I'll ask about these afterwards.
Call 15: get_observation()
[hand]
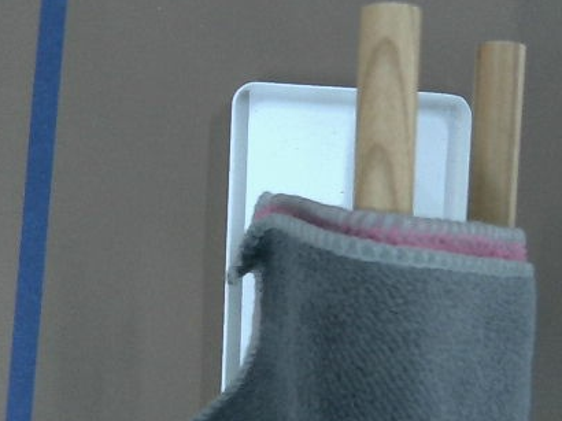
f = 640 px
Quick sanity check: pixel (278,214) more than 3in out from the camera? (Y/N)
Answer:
Y
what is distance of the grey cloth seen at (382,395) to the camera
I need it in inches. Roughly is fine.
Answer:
6in
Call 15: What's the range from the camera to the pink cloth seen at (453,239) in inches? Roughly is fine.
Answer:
6in
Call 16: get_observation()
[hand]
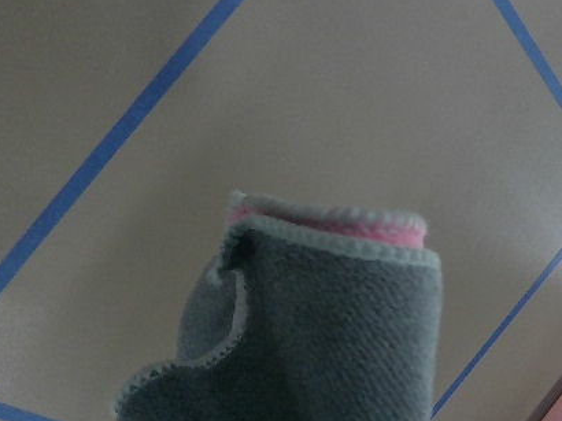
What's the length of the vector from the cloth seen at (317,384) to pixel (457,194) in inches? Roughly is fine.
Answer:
14in
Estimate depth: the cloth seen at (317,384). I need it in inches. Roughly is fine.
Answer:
6in
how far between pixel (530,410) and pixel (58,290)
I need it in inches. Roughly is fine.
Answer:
20in
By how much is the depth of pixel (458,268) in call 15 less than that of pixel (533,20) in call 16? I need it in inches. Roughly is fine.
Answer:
12in
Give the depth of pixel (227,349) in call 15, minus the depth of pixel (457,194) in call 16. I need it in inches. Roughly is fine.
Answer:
-8in
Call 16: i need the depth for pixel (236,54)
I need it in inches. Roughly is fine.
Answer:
14in
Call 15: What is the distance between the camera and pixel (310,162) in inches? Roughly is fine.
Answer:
11in
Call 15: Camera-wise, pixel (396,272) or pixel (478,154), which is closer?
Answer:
Pixel (396,272)
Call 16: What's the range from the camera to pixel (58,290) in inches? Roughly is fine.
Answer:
14in
